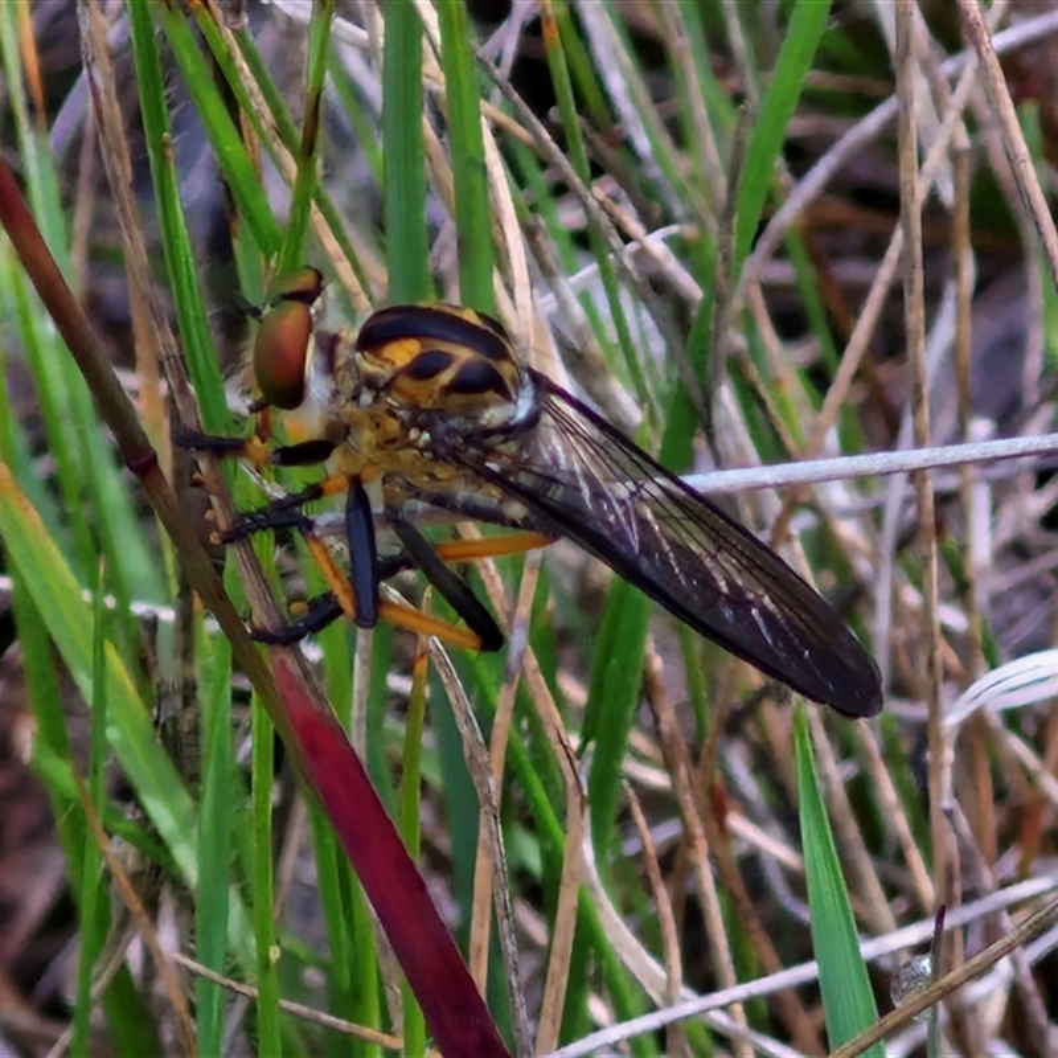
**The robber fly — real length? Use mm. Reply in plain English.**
The real-world length of the robber fly comes to approximately 21 millimeters.

